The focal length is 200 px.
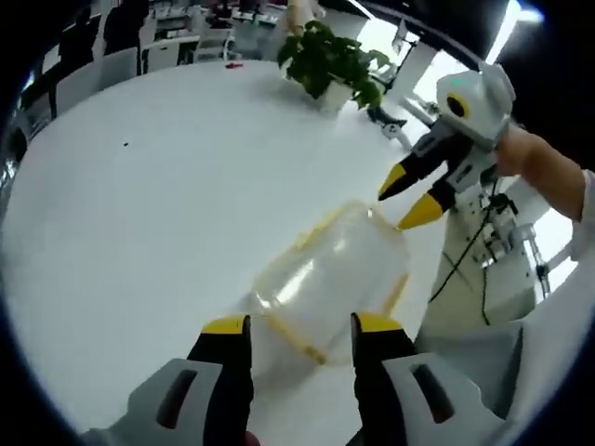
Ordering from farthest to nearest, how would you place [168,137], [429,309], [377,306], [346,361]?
[429,309] → [168,137] → [377,306] → [346,361]

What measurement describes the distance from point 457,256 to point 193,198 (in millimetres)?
2374

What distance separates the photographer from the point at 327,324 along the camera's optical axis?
0.213 meters

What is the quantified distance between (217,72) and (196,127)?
0.502 metres

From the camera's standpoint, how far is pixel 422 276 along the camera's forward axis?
0.307 meters

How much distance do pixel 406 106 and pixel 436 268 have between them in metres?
4.272

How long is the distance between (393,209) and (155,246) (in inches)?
16.69

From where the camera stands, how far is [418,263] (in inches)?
12.70

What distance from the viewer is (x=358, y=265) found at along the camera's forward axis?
0.274m

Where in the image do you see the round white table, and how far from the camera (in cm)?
(139, 204), 21.0 cm

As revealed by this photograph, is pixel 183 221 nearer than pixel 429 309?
Yes

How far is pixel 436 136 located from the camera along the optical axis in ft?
0.561

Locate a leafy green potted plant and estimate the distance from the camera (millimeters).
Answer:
[330,60], 399 millimeters

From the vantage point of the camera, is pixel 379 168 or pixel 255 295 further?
pixel 379 168

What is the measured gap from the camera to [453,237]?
182.2 cm

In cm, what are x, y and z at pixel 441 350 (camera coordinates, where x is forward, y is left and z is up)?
(18.9, -20.3, -18.6)

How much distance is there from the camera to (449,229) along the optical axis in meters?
1.871

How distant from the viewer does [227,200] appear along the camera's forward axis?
0.870 ft

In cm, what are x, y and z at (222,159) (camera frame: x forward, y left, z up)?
(30.6, 13.7, 11.0)
